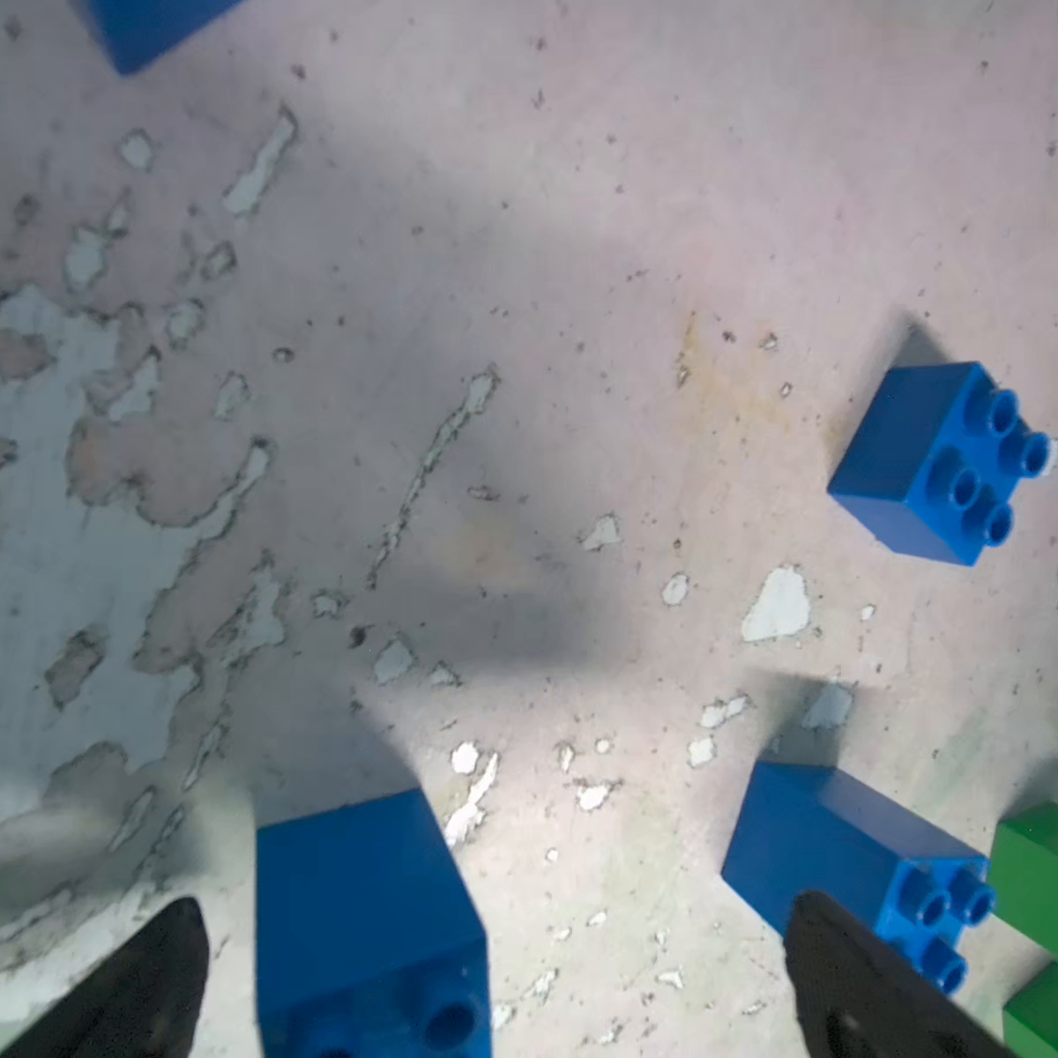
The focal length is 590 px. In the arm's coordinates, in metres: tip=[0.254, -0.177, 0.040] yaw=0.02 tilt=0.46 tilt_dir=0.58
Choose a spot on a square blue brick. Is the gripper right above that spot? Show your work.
Square blue brick: pixel (367, 925)
Spot straight below the gripper: (445, 803)
Error right in the image ≈ -0.021 m
Error up in the image ≈ 0.003 m
Image right, in the arm's axes = (cos(yaw), sin(yaw)) = (cos(0.02), sin(0.02)) = (1.000, 0.020)
Image up, in the arm's axes = (-sin(yaw), cos(yaw)) = (-0.020, 1.000)
Move = error right * image right + error up * image up = -0.021 * (1.000, 0.020) + 0.003 * (-0.020, 1.000) = (-0.021, 0.003) m
New position = tip + move = (0.254, -0.177) + (-0.021, 0.003) = (0.233, -0.174) m
Distance to move = sqrt((-0.021)^2 + 0.003^2) = 0.021 m
Lined up (within 0.02 m)? 0.021 >= 0.02, so no
